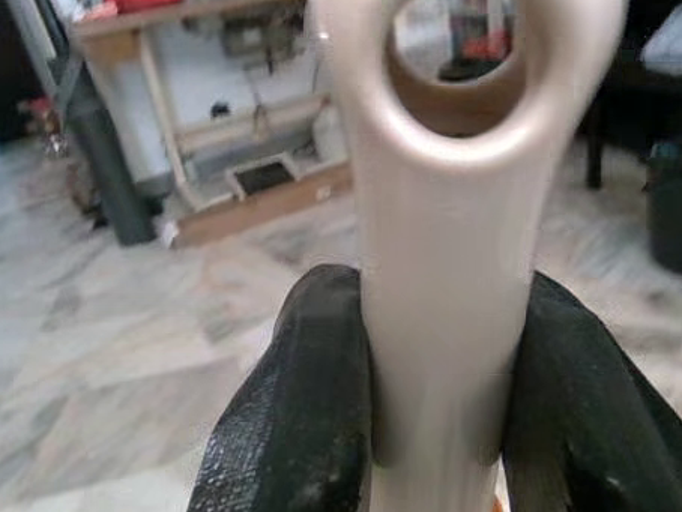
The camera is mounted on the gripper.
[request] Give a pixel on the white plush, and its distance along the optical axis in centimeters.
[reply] I can't find the white plush in this picture.
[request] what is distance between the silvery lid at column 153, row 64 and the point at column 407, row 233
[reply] I can't find the silvery lid in this picture.
[request] Where in the image do you see the cream broom handle, and how far from the camera (in centimeters)?
[reply] column 448, row 195, 6.0 centimeters
